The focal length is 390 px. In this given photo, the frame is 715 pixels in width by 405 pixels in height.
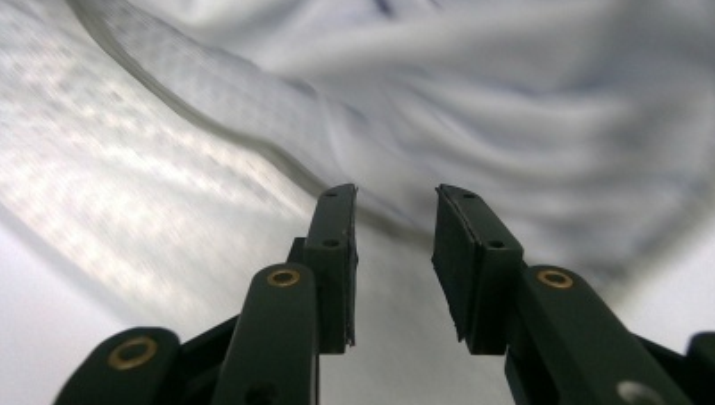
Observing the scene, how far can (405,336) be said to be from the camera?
149 millimetres

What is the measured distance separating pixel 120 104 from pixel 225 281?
0.061 metres

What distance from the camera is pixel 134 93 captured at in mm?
115

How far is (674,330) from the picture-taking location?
6.59 inches

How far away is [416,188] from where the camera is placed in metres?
0.128

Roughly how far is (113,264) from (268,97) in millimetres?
82

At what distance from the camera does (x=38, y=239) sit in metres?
0.134

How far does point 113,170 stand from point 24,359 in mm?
73

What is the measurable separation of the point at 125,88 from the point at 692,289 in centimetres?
24.0

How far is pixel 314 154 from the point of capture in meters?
0.124

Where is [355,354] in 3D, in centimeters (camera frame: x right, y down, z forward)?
(-0.1, 5.8, 14.7)

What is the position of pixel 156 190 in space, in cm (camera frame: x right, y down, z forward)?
(-5.9, -0.4, 11.4)

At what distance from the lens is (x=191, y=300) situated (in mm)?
115

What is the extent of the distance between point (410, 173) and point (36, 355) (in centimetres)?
13.7

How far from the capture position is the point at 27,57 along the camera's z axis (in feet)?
0.369

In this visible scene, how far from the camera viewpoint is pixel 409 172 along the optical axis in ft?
0.418

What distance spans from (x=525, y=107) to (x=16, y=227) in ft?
0.589

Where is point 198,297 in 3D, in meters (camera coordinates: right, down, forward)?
(-0.047, 0.028, 0.115)
